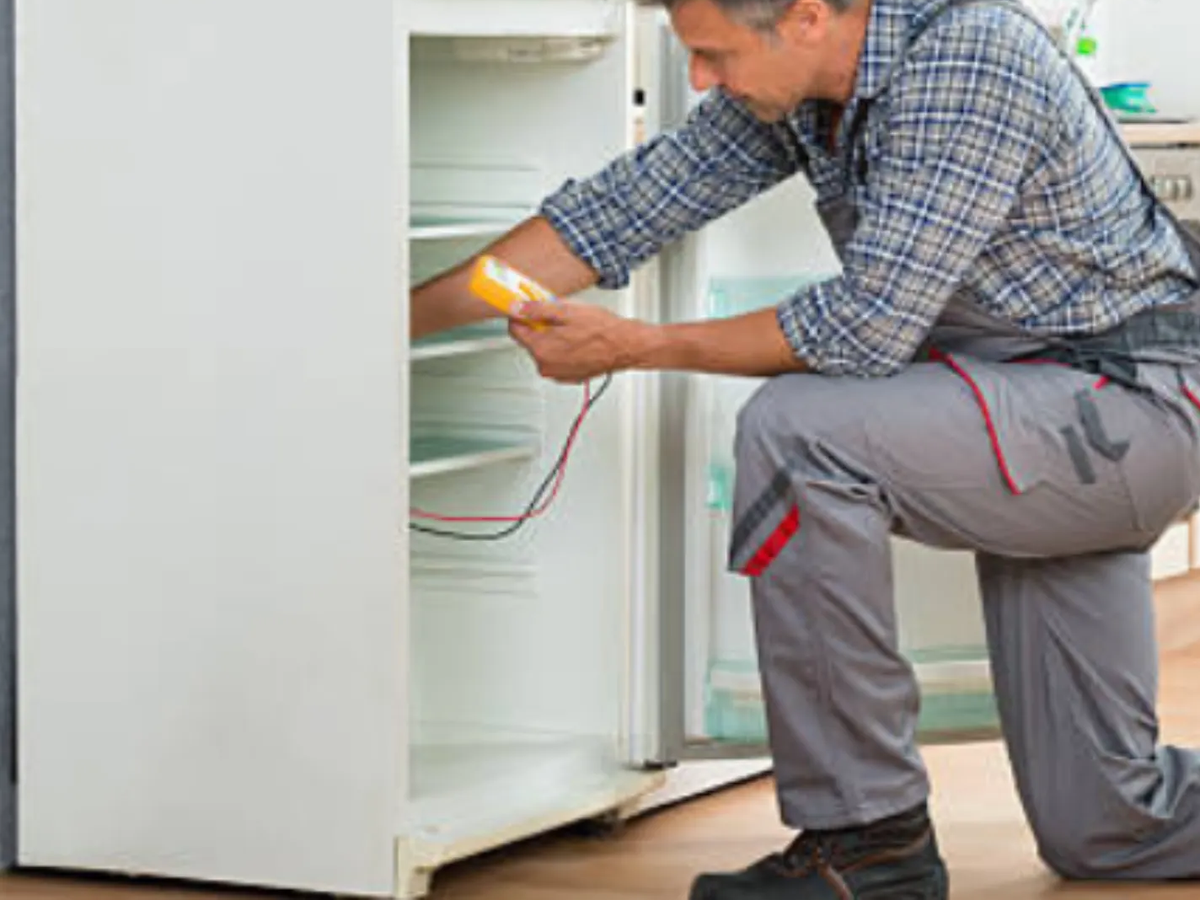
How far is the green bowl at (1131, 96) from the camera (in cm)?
695.7
